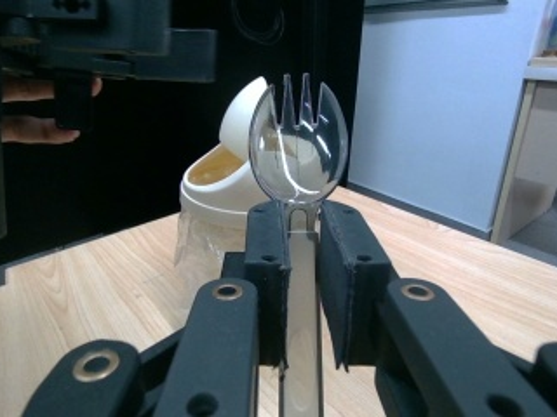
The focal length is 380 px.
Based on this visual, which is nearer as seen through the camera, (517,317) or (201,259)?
(201,259)

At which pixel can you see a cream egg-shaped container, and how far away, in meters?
(237,174), 0.297 meters

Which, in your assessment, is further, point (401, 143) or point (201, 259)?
point (401, 143)

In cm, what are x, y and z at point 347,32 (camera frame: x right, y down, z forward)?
(27.5, -71.1, 152.1)

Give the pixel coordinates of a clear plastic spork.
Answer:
(298,145)

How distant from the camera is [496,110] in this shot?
1380 mm

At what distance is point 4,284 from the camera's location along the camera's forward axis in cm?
44.8

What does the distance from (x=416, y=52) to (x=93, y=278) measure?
5.011ft

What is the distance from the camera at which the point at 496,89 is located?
4.460ft

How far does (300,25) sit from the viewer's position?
1.51 meters

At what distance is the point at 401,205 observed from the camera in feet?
6.04

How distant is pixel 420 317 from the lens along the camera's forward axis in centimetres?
6.2

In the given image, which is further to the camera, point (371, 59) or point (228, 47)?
point (371, 59)

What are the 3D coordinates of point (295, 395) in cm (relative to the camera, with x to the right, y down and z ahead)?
(0.3, 3.7, 7.5)

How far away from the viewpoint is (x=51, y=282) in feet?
1.48

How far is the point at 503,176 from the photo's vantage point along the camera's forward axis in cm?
143.6

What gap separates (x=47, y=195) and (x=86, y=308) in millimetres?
900

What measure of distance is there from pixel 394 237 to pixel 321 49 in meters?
1.16

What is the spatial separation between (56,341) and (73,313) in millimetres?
40
